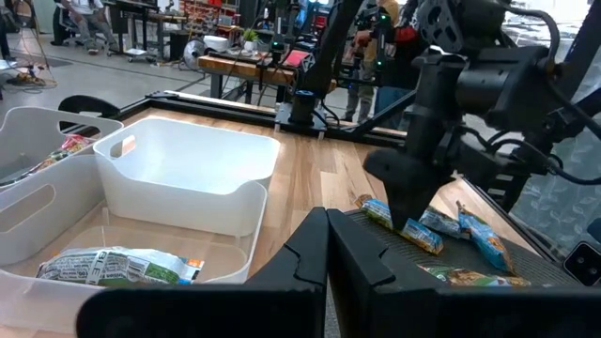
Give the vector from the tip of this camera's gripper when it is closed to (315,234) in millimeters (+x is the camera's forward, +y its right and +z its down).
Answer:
(-28, -7, -2)

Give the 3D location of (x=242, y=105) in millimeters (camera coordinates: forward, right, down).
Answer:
(775, -154, -169)

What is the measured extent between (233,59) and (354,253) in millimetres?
1393

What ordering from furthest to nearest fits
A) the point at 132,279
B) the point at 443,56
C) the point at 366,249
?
the point at 443,56
the point at 132,279
the point at 366,249

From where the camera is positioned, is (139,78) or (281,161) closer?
(281,161)

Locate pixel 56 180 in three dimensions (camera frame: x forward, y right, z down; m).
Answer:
(0.281, -0.230, 0.008)

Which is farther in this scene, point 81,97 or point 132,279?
point 81,97

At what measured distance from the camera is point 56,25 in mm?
3546

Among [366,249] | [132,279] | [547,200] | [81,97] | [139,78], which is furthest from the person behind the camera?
[139,78]

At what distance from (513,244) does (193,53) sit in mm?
3665

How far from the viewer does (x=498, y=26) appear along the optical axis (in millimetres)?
335

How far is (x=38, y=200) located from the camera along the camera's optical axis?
26.9 cm

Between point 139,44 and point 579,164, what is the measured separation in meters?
4.436

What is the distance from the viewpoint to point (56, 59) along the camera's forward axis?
3347 mm

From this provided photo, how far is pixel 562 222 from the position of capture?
1.216 metres

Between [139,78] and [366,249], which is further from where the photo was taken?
[139,78]

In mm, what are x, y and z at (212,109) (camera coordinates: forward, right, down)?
(709, -211, -147)

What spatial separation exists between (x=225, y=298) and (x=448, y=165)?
0.364 meters

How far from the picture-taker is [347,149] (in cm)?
67.0

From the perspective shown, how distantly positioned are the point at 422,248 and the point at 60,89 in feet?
10.256

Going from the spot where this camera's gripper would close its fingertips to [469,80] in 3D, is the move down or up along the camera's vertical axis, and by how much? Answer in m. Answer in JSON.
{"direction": "up", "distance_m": 0.112}

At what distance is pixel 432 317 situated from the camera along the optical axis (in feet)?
0.126

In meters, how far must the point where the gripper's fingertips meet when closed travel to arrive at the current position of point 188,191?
0.249

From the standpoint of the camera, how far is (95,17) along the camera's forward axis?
350.4 centimetres

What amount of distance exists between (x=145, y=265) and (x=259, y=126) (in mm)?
489

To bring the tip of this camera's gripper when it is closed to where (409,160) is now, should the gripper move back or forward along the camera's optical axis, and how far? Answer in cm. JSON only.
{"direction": "forward", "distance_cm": 23.7}

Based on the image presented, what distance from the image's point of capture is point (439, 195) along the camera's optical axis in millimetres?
533
